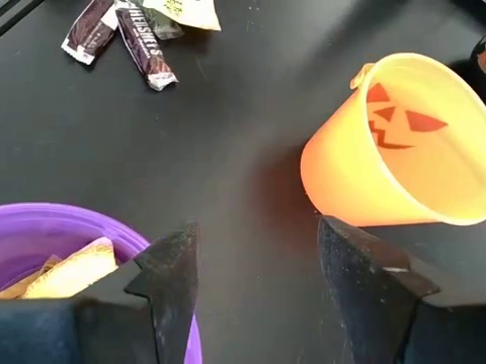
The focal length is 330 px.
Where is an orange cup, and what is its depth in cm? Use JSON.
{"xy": [404, 162], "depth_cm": 35.1}
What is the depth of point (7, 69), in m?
0.273
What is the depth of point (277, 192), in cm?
32.4
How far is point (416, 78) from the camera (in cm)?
29.4
